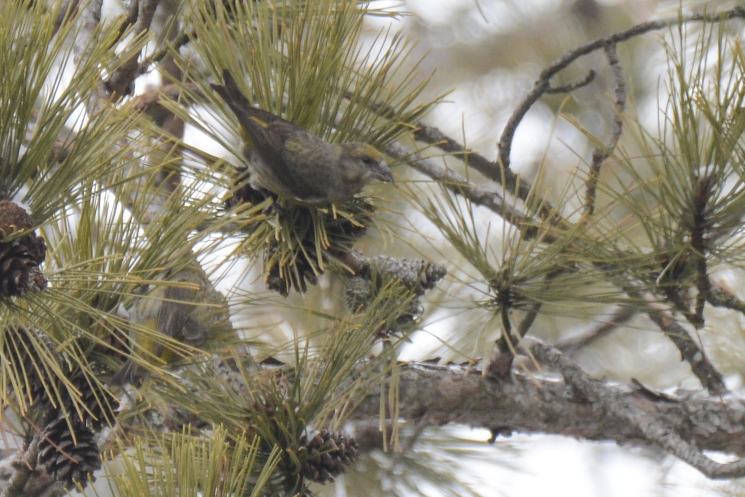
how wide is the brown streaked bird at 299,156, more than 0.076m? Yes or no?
no
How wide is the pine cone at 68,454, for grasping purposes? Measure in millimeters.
About 45mm, judging by the image.
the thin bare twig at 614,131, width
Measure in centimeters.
That'd be about 0.7cm.
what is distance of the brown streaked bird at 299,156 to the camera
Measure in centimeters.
Roughly 90.7cm from the viewpoint.
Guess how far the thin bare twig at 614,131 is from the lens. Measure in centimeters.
Close to 88.5cm.
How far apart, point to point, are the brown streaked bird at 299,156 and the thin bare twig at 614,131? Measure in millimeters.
Best guess: 235mm.
